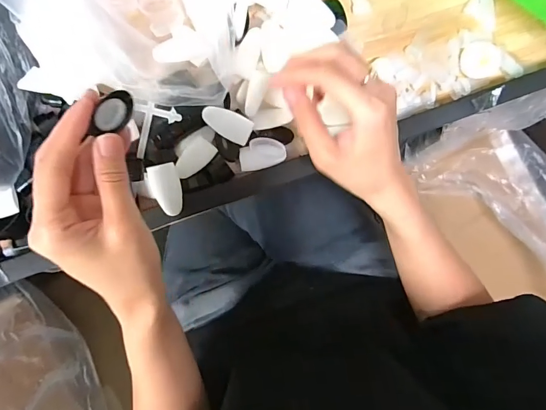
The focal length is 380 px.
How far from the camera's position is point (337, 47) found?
0.860ft

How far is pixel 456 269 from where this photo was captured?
0.359 m

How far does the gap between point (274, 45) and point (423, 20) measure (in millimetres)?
166

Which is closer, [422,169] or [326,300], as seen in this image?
[326,300]

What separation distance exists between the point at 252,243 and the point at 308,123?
0.246m

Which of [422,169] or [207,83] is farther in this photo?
[422,169]

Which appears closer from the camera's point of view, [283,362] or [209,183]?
[209,183]

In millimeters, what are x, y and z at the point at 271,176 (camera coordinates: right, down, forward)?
(-2, -27, 352)

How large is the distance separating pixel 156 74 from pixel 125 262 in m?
0.181

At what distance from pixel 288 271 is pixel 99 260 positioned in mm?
287

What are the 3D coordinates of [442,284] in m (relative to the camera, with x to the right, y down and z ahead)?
(0.157, 0.073, 0.346)

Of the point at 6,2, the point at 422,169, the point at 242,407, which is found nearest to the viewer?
the point at 6,2

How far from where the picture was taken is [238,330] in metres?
0.466

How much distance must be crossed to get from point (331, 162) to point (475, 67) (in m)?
0.226

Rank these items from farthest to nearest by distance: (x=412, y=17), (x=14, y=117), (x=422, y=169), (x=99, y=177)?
(x=422, y=169) → (x=412, y=17) → (x=14, y=117) → (x=99, y=177)

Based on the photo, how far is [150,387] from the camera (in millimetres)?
306

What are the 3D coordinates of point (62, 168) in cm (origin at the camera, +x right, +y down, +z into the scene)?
(-12.2, -2.1, 21.8)

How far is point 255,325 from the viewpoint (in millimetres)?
471

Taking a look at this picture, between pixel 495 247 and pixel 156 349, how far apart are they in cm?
57.3

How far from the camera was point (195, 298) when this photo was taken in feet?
1.509

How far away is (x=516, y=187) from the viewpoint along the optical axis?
1.885 ft

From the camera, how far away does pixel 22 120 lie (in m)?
0.313

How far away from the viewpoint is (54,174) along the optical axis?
215mm
